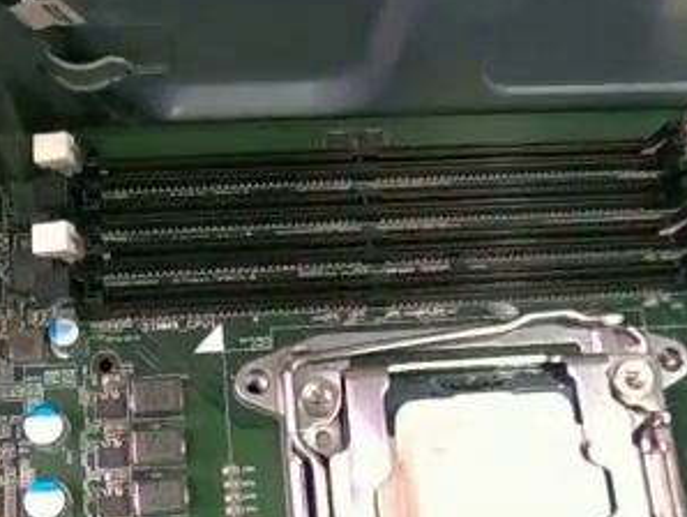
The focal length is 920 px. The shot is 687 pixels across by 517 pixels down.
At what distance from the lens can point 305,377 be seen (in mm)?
195

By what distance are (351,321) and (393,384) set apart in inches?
0.66

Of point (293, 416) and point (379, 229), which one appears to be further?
point (379, 229)

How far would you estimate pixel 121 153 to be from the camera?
20.7cm

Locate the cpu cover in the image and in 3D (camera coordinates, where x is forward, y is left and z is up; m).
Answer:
(335,490), at (0.187, 0.002, -0.048)

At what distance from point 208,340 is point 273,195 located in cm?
3.7

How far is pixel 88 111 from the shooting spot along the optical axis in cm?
20.5

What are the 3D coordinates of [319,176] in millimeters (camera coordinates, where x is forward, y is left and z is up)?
(213, 6, 19)

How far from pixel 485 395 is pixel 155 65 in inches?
3.93

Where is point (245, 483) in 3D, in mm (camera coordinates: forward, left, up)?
(190, 21, -47)

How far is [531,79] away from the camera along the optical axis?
0.719ft

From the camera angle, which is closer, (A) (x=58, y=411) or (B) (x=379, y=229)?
(A) (x=58, y=411)

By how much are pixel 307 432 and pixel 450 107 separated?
0.087 m

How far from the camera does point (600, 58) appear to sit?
8.47 inches

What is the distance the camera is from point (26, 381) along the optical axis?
0.188m

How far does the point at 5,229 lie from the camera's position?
19.8 centimetres

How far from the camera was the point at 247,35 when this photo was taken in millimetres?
190
